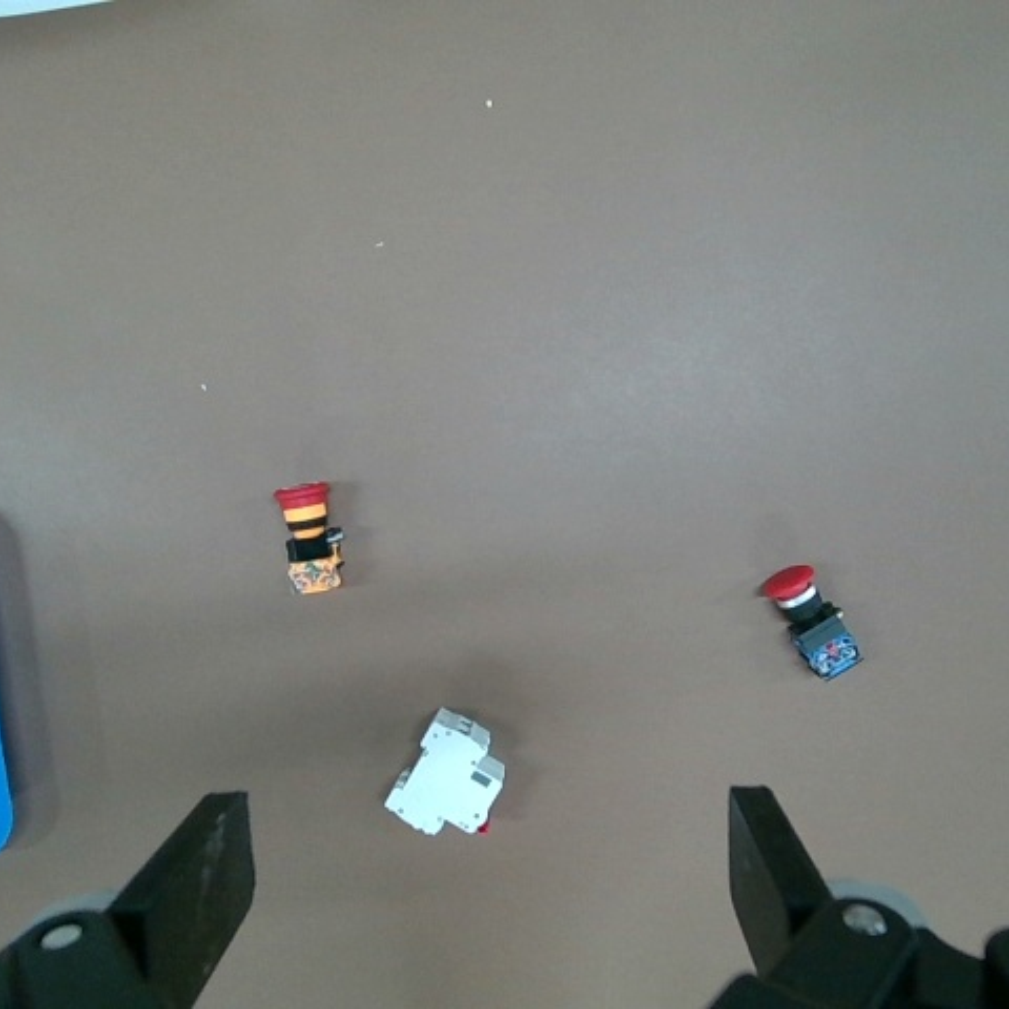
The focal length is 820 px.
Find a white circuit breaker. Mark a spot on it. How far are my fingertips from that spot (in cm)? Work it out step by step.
Where the fingertips would meet: pixel (488, 804), depth ≈ 16.4 cm
White circuit breaker: pixel (450, 787), depth ≈ 58.1 cm
Forward = object depth − fingertip depth = 58.1 − 16.4 = 41.7 cm
Right of the fingertips ≈ -5.5 cm
Down from the fingertips ≈ 14.0 cm
Straight-line distance = √(forward² + right² + down²) = √(41.7² + (-5.5)² + 14.0²) = 44.3 cm
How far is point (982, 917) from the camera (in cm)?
61.5
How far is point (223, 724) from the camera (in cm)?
61.8
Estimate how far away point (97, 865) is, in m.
0.627
